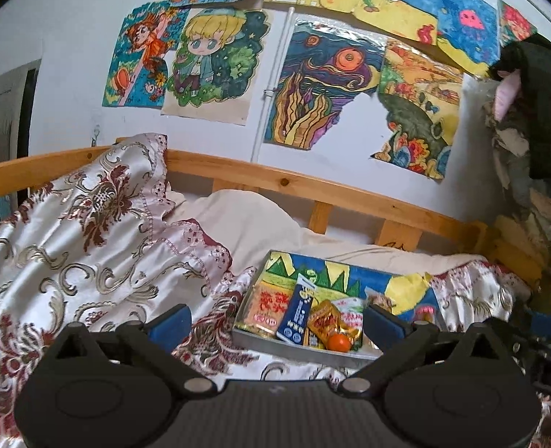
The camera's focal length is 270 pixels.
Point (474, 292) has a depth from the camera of 0.47 m.
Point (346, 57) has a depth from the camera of 0.61 m.
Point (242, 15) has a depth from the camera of 0.60 m.
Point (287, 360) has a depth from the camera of 0.35 m.
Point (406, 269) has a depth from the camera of 0.56 m.
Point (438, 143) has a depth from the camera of 0.65 m.
